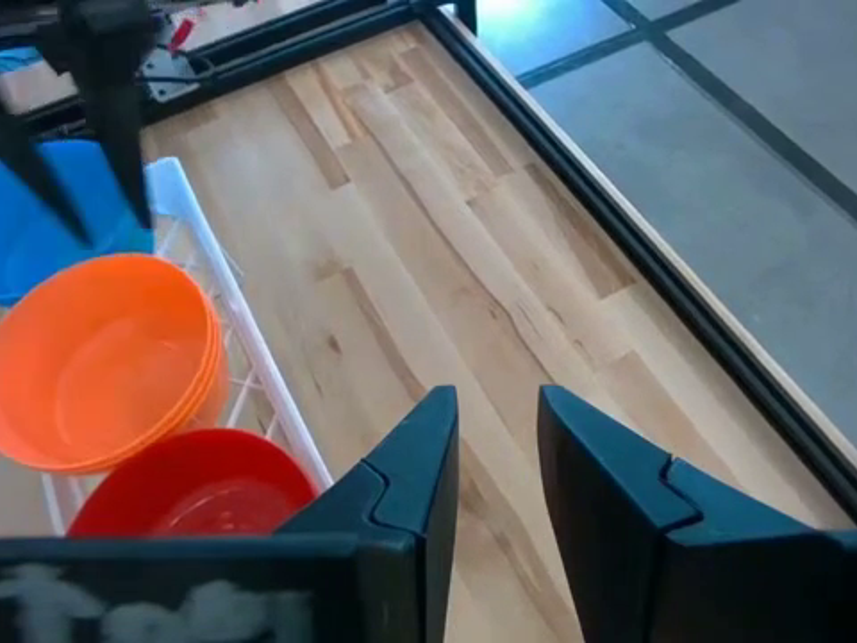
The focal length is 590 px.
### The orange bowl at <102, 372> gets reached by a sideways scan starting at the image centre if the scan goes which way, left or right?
left

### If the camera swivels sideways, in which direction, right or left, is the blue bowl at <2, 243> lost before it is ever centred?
right

